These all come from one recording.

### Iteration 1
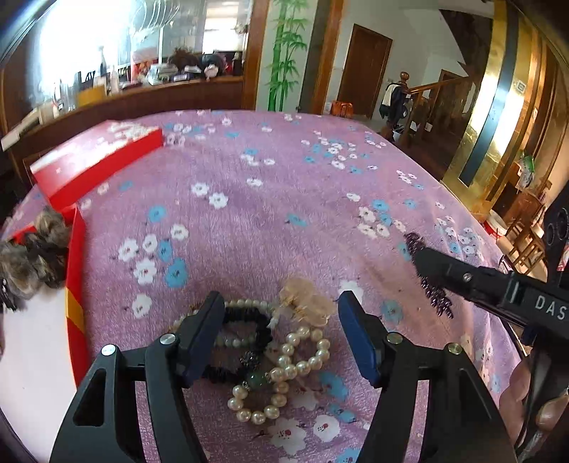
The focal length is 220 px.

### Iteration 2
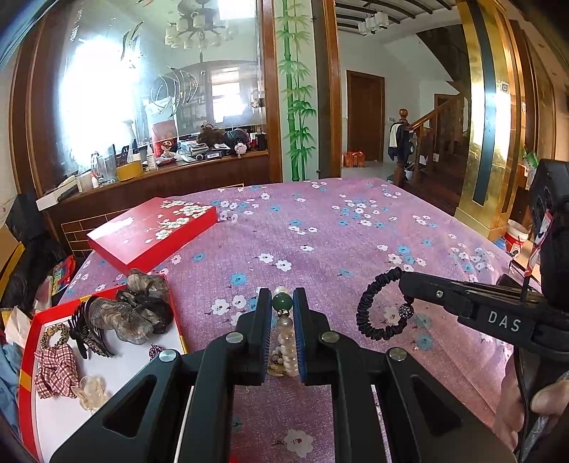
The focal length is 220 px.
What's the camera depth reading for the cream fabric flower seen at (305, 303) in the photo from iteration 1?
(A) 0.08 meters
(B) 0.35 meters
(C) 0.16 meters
(C) 0.16 meters
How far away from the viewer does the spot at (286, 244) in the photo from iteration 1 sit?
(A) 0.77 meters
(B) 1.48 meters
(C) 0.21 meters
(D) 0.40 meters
(C) 0.21 meters
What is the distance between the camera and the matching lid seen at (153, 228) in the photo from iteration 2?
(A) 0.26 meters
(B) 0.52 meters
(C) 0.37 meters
(C) 0.37 meters
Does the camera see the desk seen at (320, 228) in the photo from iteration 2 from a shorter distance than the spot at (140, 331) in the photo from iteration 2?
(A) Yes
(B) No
(B) No
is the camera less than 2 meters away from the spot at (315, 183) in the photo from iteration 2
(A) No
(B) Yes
(B) Yes
